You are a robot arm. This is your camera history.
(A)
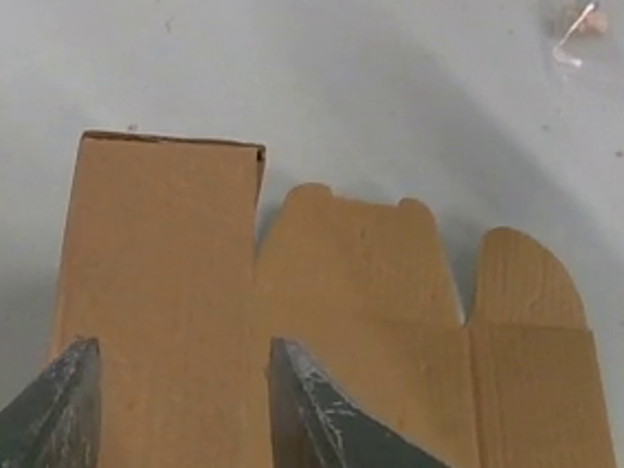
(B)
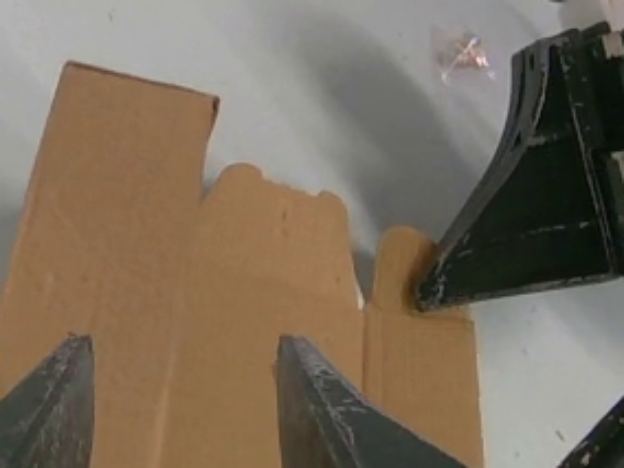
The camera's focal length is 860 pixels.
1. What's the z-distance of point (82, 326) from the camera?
22.3 cm.
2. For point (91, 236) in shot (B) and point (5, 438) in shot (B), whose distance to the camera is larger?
Point (91, 236) in shot (B).
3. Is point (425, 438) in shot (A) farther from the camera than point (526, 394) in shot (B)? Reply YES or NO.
NO.
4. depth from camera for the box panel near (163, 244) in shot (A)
20.3 cm.
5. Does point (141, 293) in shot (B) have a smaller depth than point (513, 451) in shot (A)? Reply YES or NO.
YES.
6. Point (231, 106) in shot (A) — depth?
35.0 cm.
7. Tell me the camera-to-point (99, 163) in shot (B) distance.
24.7 cm.
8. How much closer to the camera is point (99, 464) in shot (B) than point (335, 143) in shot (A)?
15.1 cm.
